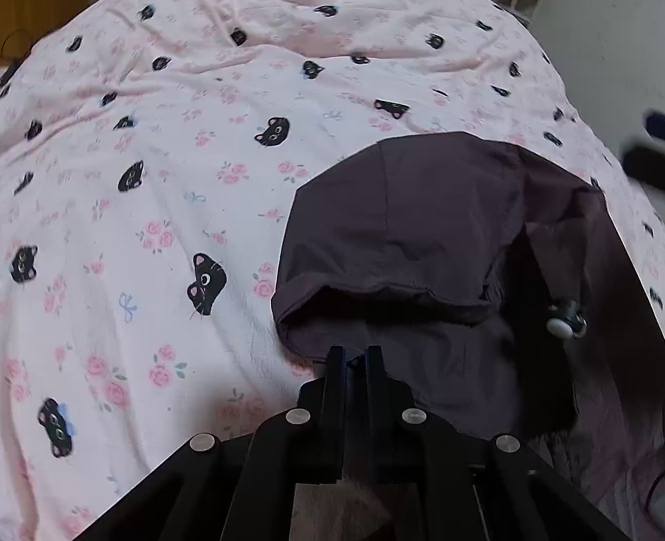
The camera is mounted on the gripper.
(1) Which one is closer to the lens, point [208, 109] or the dark purple-grey cloth garment at [413, 239], in this image?
Solution: The dark purple-grey cloth garment at [413, 239].
(2) Give me the depth of point [441, 117].
Solution: 28cm.
(3) depth of point [356, 122]
Solution: 25cm.
(4) How far into the scene is point [348, 103], counting from the camera?
Solution: 27cm.
(5) Along the viewing direction, how far away is point [259, 440]?
Solution: 6cm.
(6) If you measured straight from point [251, 160] to point [356, 122] with a ruler, what would you get?
Solution: 10cm.
(7) How far into the scene is point [232, 376], counting from the camera?
Solution: 13cm.
(8) Need depth of point [251, 160] from the camera.
Solution: 22cm.
